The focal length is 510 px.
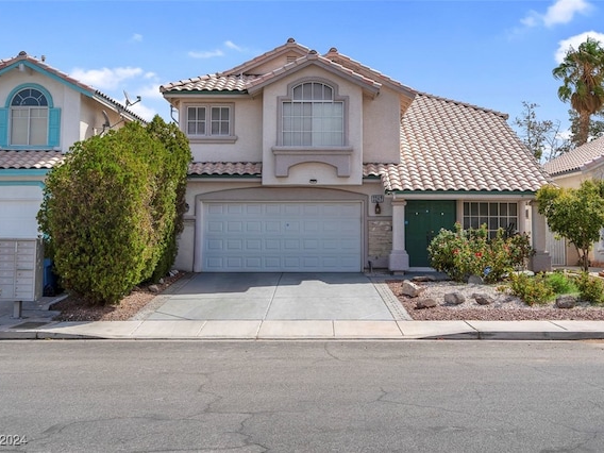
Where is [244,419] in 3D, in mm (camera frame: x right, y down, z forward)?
(-565, 1882, 4936)

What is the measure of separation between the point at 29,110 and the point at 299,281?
10.8 m

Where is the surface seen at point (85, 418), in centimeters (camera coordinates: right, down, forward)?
(-213, 189, 500)

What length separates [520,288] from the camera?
1125 centimetres

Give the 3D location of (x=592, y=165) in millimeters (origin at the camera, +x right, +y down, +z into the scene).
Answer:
(10294, -2165, 17783)

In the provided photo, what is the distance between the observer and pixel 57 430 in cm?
471

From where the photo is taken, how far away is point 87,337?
9.06 meters

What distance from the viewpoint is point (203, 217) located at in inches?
636

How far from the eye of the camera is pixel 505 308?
34.8 feet

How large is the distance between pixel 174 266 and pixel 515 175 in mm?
11047

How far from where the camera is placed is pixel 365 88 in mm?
15722

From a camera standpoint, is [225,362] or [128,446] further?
[225,362]

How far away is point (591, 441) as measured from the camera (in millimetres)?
4360

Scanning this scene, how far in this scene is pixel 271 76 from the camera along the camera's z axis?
50.6 ft

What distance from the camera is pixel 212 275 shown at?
1531 centimetres

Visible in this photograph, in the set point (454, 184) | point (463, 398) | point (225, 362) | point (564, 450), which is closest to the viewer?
point (564, 450)

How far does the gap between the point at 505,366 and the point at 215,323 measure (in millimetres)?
5414

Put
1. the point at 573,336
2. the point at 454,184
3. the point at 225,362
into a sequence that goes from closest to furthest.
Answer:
the point at 225,362
the point at 573,336
the point at 454,184

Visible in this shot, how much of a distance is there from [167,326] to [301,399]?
4926 mm

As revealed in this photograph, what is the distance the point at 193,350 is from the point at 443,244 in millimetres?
7799

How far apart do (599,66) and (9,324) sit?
30417 mm

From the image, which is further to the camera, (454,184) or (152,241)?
(454,184)

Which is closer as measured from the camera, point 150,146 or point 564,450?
point 564,450
